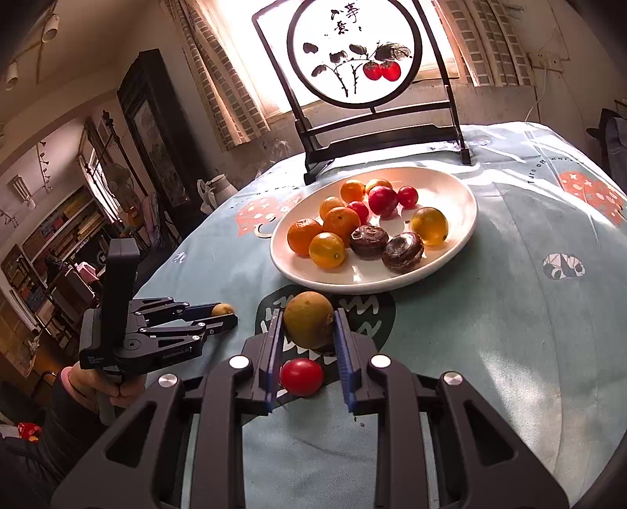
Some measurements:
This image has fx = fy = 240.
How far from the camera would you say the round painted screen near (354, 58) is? 36.4 cm
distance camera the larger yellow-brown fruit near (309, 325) 11.4 cm
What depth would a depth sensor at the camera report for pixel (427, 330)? 16.6 cm
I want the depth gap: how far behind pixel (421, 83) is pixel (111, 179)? 87.9 cm
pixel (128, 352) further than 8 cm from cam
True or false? true
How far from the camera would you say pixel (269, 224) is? 42.7 cm
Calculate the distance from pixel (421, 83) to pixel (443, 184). 86.3 cm
